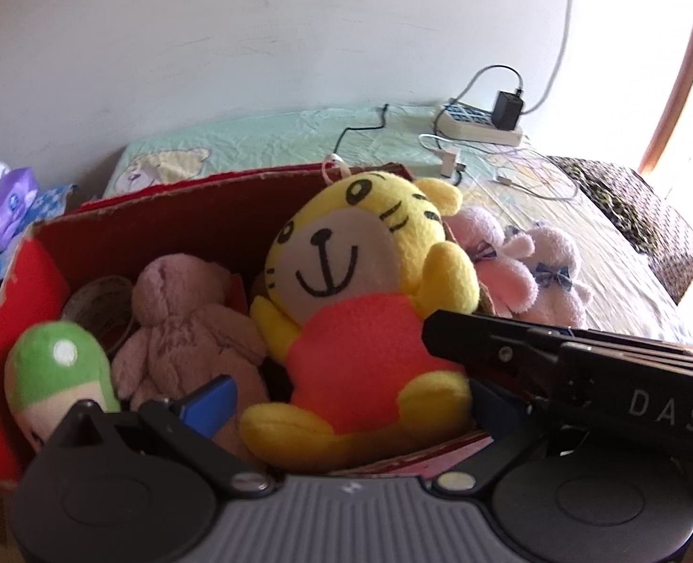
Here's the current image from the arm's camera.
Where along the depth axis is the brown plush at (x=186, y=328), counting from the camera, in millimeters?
The brown plush at (x=186, y=328) sits about 190 millimeters away.
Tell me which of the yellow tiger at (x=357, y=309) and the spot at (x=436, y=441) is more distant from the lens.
The yellow tiger at (x=357, y=309), it's more distant.
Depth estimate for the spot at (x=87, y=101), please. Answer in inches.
About 17.2 inches from the camera.
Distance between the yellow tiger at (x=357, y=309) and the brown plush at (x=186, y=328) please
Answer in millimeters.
Best guess: 100 millimeters.
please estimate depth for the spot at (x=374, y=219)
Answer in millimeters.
The spot at (x=374, y=219) sits about 183 millimeters away.
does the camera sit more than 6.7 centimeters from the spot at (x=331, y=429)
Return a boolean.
True
